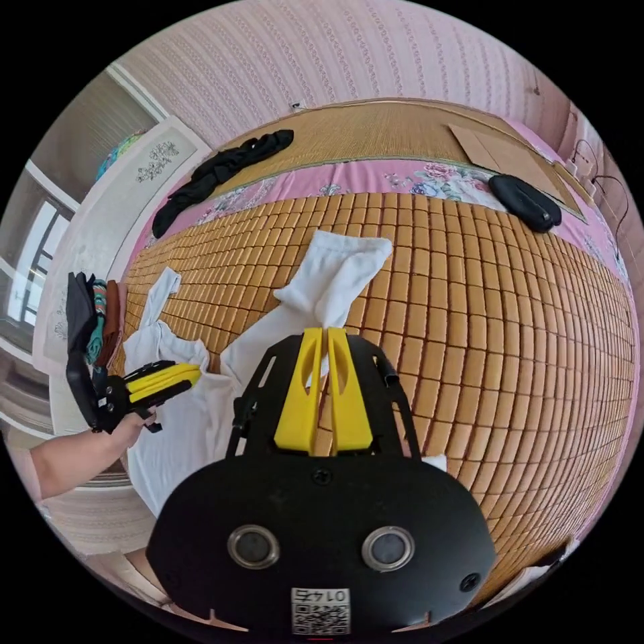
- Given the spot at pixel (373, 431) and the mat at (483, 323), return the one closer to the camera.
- the spot at pixel (373, 431)
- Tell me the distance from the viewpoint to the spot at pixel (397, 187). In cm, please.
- 27 centimeters
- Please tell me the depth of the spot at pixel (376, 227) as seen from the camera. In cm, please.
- 25 centimeters
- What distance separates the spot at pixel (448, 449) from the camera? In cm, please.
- 15 centimeters
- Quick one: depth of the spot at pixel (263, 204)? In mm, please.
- 358 millimeters
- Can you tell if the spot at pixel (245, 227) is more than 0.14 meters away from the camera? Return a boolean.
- true
